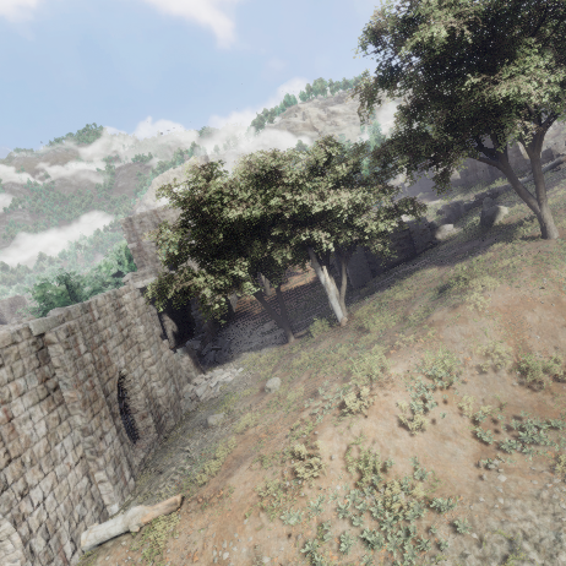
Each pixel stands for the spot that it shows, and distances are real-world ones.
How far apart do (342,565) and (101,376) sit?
32.2ft

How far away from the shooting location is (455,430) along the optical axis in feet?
34.5

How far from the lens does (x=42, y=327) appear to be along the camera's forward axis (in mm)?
11831

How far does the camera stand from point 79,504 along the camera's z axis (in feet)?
37.3

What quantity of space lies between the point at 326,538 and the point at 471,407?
5.30 metres

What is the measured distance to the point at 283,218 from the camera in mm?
16829

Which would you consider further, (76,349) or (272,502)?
(76,349)

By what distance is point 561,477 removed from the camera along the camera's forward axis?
893 centimetres

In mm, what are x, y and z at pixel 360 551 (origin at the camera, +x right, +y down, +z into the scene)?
(1669, 5602, 8430)

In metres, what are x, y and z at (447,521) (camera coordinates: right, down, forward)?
(3.62, 5.16, 8.55)

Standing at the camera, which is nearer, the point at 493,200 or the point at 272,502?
the point at 272,502

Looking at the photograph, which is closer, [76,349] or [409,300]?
[76,349]

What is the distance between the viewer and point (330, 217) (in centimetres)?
1603

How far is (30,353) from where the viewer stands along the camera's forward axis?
11242 millimetres

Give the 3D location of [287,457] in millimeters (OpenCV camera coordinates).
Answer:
(163, 4512, 10511)

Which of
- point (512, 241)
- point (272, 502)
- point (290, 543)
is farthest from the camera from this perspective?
point (512, 241)

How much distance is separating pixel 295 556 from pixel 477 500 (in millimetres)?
4201

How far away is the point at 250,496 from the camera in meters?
10.0

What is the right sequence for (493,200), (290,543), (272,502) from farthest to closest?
(493,200) → (272,502) → (290,543)

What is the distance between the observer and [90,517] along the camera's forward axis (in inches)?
457

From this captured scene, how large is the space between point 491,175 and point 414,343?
34881mm

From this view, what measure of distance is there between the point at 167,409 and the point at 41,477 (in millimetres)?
7657

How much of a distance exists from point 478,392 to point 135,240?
28.3 metres
